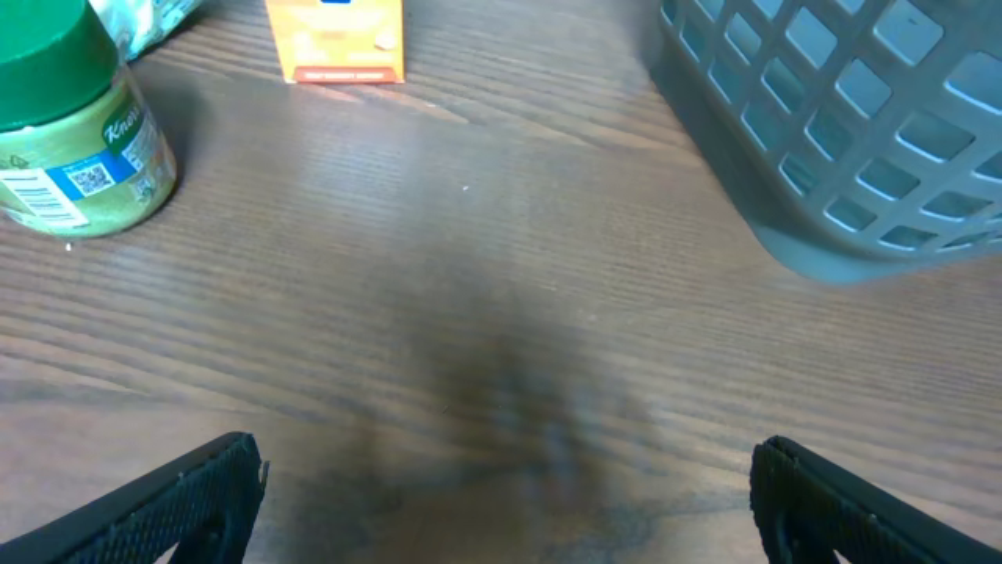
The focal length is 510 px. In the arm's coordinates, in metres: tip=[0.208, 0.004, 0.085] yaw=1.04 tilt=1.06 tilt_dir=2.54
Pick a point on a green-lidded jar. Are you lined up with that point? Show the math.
Green-lidded jar: at (71, 133)
Going straight down, the gripper lands at: (462, 537)
Error right in the image ≈ -0.152 m
Error up in the image ≈ 0.118 m
Image right, in the arm's axes = (cos(yaw), sin(yaw)) = (cos(1.04), sin(1.04)) = (0.506, 0.862)
Image up, in the arm's axes = (-sin(yaw), cos(yaw)) = (-0.862, 0.506)
Move = error right × image right + error up × image up = -0.152 × (0.506, 0.862) + 0.118 × (-0.862, 0.506) = (-0.179, -0.071) m
Target = tip + move = (0.208, 0.004) + (-0.179, -0.071) = (0.029, -0.067) m
Distance to move = √((-0.179)² + (-0.071)²) = 0.193 m
Lined up (within 0.02 m)? 0.193 ≥ 0.02, so no
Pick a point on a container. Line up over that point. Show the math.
Container: at (847, 141)
Going straight down, the gripper lands at: (462, 537)
Error right in the image ≈ 0.134 m
Error up in the image ≈ 0.131 m
Image right, in the arm's axes = (cos(yaw), sin(yaw)) = (cos(1.04), sin(1.04)) = (0.506, 0.862)
Image up, in the arm's axes = (-sin(yaw), cos(yaw)) = (-0.862, 0.506)
Move = error right × image right + error up × image up = 0.134 × (0.506, 0.862) + 0.131 × (-0.862, 0.506) = (-0.045, 0.182) m
Target = tip + move = (0.208, 0.004) + (-0.045, 0.182) = (0.163, 0.186) m
Distance to move = √((-0.045)² + 0.182²) = 0.187 m
Already lined up (within 0.02 m)? 0.187 ≥ 0.02, so no
